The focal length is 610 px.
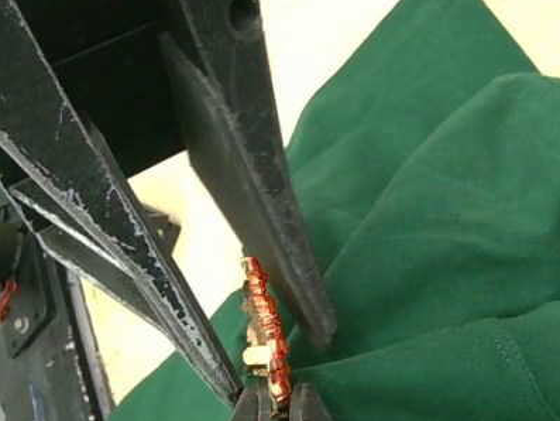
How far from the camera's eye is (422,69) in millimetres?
331

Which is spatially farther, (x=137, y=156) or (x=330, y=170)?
(x=330, y=170)

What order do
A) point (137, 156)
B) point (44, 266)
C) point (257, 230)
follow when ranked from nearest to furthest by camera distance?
point (257, 230) < point (137, 156) < point (44, 266)

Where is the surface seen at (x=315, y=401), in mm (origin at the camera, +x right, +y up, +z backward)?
(7, -38, -120)

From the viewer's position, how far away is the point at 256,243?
15.8 cm

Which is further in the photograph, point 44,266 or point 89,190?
point 44,266

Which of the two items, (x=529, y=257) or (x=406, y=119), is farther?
(x=406, y=119)

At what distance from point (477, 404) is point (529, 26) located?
0.213 meters

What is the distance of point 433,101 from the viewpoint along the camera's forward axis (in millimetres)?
322

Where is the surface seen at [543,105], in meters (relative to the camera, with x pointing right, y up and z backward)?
(0.096, 0.038, -0.223)

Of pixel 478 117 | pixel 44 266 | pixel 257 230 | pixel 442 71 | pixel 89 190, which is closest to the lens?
pixel 89 190

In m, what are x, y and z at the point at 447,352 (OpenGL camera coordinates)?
(0.043, -0.037, -0.155)

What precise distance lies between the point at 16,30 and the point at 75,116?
0.019 m

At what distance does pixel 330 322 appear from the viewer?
0.493 feet

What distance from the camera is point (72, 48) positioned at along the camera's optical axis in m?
0.148

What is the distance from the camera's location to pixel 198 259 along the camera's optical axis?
1.385ft

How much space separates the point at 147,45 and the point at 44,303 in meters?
0.427

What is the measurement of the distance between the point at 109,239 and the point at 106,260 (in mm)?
39

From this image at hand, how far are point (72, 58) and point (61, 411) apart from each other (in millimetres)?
406

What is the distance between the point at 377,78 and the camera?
13.76 inches

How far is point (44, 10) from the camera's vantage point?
5.43 inches

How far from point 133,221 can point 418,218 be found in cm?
9.7

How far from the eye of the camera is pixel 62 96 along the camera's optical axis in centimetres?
12.3
